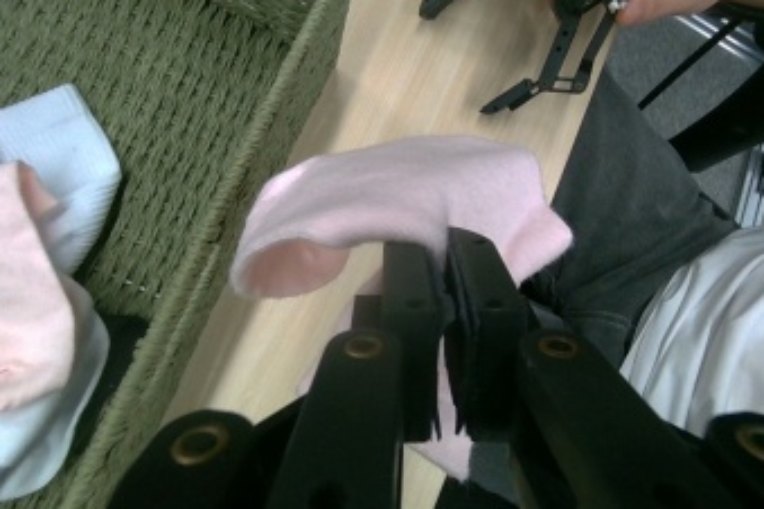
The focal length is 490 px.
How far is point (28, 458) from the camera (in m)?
0.245
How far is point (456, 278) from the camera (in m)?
0.093
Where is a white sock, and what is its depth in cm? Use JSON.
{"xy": [48, 134], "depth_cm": 28.1}
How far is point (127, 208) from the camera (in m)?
0.294
